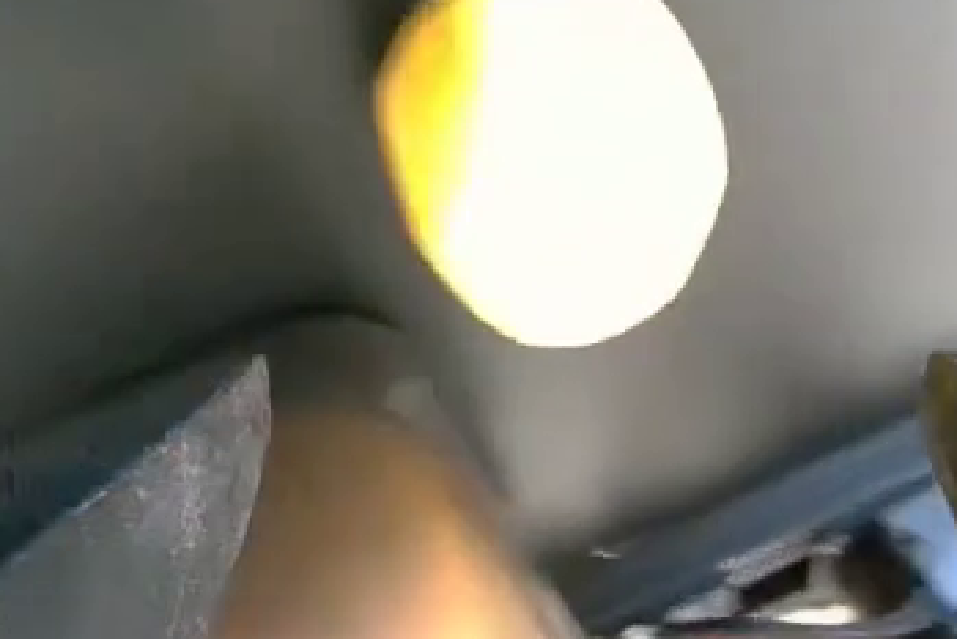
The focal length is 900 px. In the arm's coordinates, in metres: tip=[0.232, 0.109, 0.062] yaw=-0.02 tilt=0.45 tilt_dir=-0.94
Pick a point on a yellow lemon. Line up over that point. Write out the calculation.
Yellow lemon: pixel (552, 146)
Going straight down, the gripper lands at: (534, 217)
Error right in the image ≈ 0.004 m
Error up in the image ≈ 0.010 m
Image right, in the arm's axes = (cos(yaw), sin(yaw)) = (cos(-0.02), sin(-0.02)) = (1.000, -0.020)
Image up, in the arm's axes = (-sin(yaw), cos(yaw)) = (0.020, 1.000)
Move = error right · image right + error up · image up = 0.004 · (1.000, -0.020) + 0.010 · (0.020, 1.000) = (0.004, 0.010) m
Goal = tip + move = (0.232, 0.109) + (0.004, 0.010) = (0.236, 0.119) m
Distance to move = √(0.004² + 0.010²) = 0.011 m
Lined up before the move (within 0.02 m)? 0.011 < 0.02, so yes
